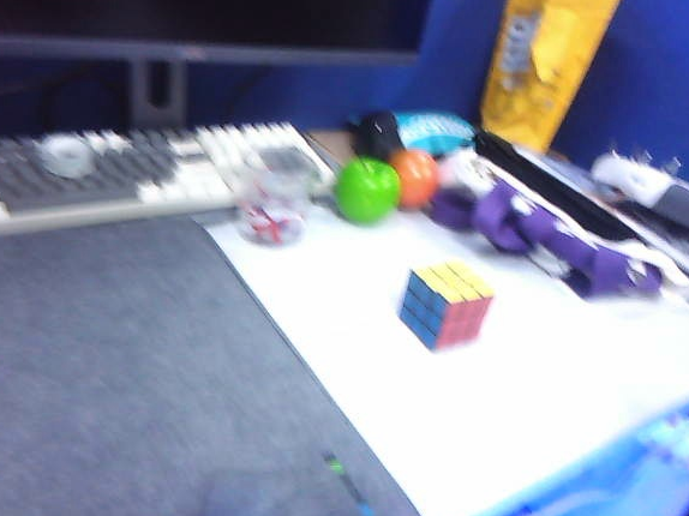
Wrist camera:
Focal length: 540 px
- the depth at the spot at pixel 528,258 in cm? Number only.
= 67
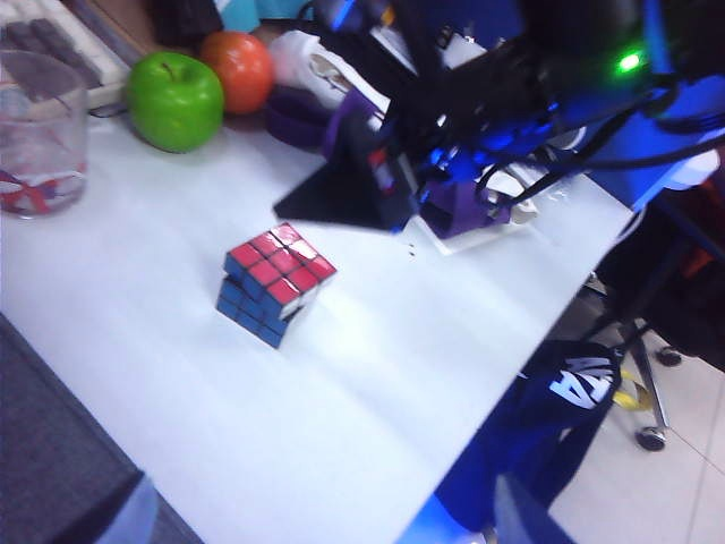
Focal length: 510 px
- the depth at the spot at pixel 651,288 in cm? Number only.
= 113
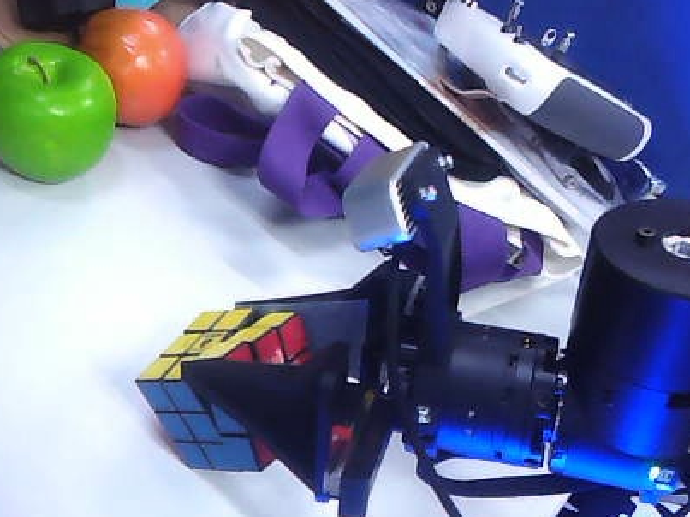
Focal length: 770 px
- the depth at the spot at pixel 468,264 in cm? Number only.
= 51
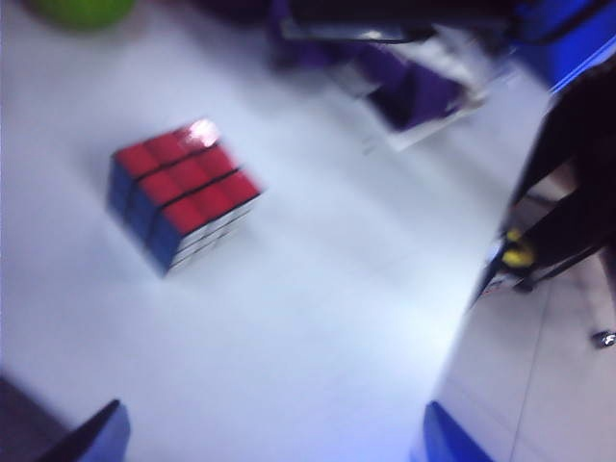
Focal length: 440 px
- the depth at the spot at pixel 218,28 in cm? Number only.
= 38
